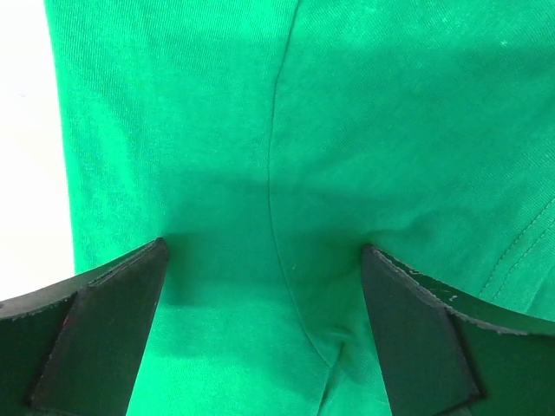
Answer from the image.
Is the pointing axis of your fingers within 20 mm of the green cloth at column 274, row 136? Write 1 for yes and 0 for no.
0
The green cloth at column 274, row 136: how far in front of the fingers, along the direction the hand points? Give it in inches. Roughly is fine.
About 1 in.
